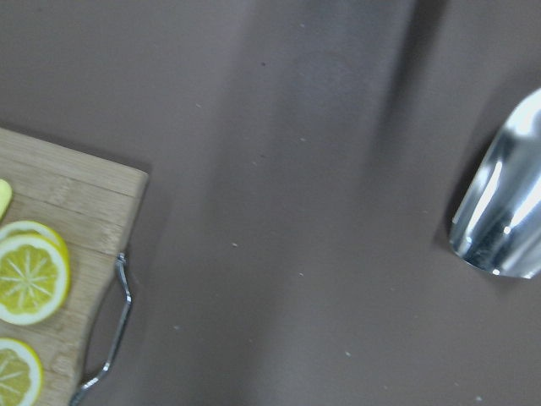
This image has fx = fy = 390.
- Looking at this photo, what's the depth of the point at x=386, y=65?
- approx. 308 mm
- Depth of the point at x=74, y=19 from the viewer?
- approx. 311 mm
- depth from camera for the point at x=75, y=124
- approx. 305 mm
